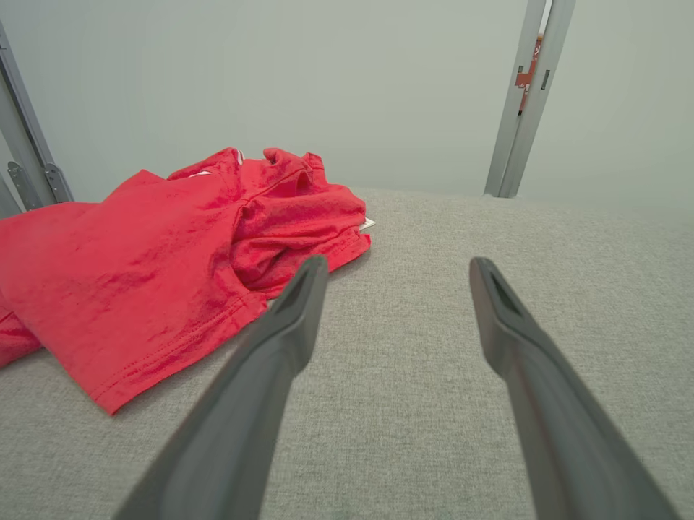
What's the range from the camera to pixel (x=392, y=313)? 26.5 centimetres
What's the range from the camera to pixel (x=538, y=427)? 6.0 centimetres
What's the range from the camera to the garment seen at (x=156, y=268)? 24.5 centimetres
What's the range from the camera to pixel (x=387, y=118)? 69.2 centimetres
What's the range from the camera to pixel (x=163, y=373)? 21.9 centimetres
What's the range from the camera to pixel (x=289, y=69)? 66.9 centimetres
